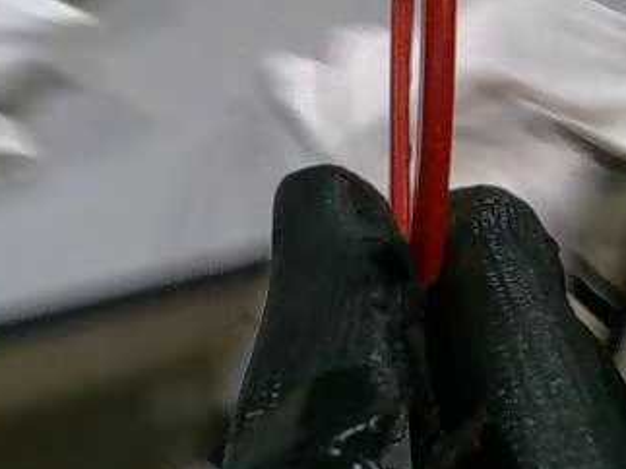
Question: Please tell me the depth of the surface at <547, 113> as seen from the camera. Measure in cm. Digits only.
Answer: 33.5

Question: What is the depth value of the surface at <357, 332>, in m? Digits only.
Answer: 0.065

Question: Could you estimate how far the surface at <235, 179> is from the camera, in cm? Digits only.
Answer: 32.7

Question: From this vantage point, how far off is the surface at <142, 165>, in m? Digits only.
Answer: 0.328

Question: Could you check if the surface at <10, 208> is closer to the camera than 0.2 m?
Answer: No.

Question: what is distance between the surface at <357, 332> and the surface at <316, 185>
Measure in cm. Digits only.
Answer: 2.5

